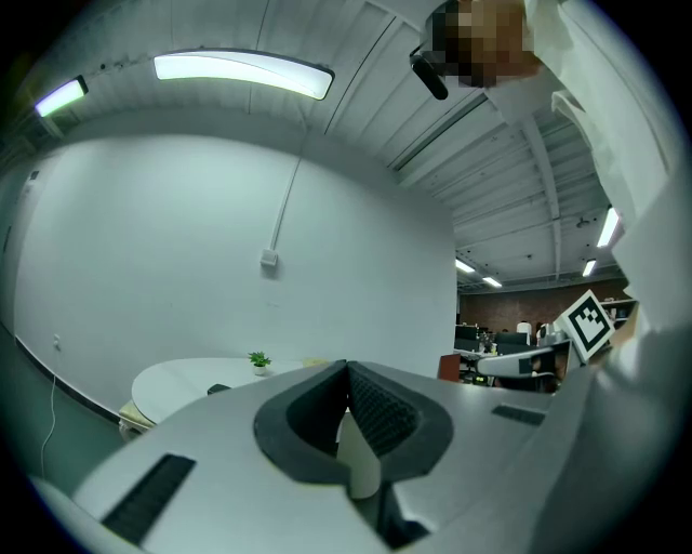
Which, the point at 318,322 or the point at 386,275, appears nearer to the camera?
the point at 318,322

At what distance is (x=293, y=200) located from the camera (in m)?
1.055

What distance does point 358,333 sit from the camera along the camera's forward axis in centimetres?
112.4

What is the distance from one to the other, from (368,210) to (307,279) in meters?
0.785

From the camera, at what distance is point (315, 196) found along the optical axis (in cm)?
112.9

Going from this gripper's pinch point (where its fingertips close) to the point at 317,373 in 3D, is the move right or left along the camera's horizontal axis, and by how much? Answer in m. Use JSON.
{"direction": "left", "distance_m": 0.026}

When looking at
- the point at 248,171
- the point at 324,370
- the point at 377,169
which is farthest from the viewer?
the point at 377,169

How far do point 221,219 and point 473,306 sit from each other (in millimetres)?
5922

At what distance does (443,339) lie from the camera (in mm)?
1519

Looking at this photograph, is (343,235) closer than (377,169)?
Yes

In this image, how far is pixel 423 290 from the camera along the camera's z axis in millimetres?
1464

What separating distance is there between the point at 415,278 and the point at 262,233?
1.307 metres

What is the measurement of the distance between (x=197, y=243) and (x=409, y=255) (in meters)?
1.626

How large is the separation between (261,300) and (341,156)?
4.588 feet

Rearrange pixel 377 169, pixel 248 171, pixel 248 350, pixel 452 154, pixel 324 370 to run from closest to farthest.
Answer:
pixel 324 370, pixel 248 350, pixel 248 171, pixel 452 154, pixel 377 169

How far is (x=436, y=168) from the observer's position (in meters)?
1.431

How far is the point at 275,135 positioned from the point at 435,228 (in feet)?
6.122

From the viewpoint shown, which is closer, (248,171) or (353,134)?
(248,171)

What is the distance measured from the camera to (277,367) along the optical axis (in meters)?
0.775

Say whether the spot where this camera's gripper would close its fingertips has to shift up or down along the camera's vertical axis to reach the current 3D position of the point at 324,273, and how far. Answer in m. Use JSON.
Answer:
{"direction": "up", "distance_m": 0.100}

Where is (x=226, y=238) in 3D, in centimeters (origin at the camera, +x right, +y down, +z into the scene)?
(-72.4, -25.4, 85.2)

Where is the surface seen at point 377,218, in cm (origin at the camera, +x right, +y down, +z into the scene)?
(28.2, -53.9, 134.7)

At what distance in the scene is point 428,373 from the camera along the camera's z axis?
53.82 inches

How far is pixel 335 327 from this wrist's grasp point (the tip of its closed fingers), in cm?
99.0

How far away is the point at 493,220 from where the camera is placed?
1.855 m

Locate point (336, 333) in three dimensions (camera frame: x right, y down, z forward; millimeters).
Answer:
(-57, 360, 1059)

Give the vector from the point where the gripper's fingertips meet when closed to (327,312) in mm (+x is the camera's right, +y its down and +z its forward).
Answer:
(-128, 157, 944)
